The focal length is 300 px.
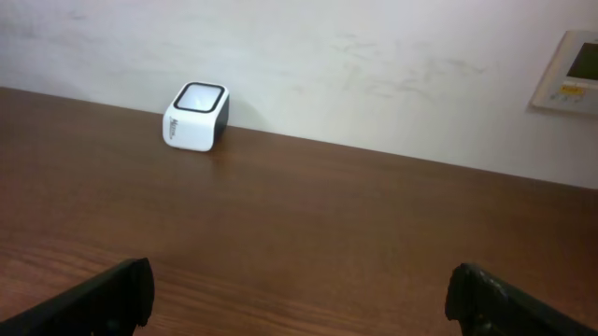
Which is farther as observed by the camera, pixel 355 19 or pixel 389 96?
pixel 389 96

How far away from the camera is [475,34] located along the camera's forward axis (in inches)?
19.78

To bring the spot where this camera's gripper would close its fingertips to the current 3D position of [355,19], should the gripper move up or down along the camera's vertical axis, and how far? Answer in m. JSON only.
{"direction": "up", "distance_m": 0.290}

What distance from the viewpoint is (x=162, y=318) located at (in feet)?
0.842

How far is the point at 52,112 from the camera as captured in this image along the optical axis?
60.3 centimetres

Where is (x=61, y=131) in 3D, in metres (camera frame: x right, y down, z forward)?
(-0.421, -0.064, 0.538)

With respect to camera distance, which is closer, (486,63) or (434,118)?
(486,63)

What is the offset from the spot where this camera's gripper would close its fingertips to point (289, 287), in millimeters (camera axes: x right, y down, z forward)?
(-7, 85, 207)

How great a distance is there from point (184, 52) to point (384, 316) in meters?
0.567

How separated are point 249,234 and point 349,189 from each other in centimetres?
19.0

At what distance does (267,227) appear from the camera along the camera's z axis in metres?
0.377

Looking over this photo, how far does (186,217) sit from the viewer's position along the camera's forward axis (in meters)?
0.374

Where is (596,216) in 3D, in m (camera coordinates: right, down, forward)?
(0.501, 0.082, 0.502)

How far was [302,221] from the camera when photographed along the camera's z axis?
395 mm

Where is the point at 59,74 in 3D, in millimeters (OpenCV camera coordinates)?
(-521, -204, 659)

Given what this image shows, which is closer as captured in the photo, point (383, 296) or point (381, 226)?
point (383, 296)

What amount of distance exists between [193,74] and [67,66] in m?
0.289

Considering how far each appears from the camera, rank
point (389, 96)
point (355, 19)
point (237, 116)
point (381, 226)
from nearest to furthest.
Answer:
1. point (381, 226)
2. point (355, 19)
3. point (389, 96)
4. point (237, 116)

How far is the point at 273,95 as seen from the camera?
1.993 feet

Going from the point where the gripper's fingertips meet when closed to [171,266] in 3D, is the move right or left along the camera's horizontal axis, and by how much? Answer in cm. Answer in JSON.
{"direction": "left", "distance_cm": 12.6}

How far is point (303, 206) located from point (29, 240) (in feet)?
1.017

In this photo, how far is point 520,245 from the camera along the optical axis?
0.407m

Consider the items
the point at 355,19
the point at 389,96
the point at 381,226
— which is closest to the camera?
the point at 381,226

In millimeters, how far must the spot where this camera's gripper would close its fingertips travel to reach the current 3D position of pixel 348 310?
222

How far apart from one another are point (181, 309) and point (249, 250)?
0.093 meters

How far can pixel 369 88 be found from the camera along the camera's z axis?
57.1 cm

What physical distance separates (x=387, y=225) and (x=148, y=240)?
297 mm
